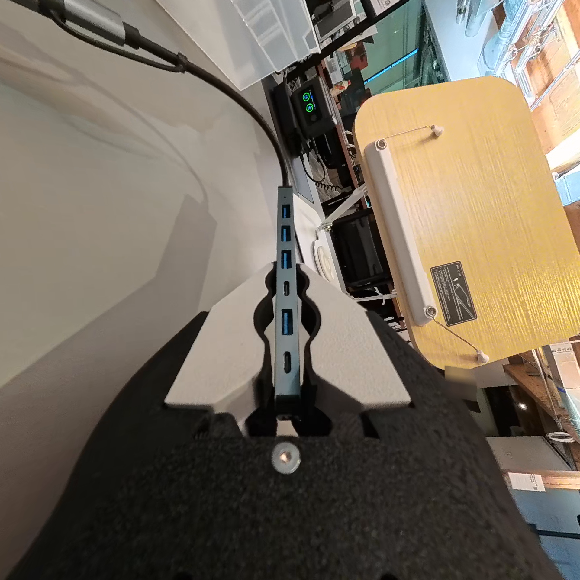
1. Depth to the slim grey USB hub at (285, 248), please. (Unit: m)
0.129
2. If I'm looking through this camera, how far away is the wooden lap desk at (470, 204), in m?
0.294
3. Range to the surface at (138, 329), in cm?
11.4
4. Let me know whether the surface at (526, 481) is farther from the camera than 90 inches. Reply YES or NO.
YES
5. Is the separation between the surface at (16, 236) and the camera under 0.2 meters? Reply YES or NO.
YES
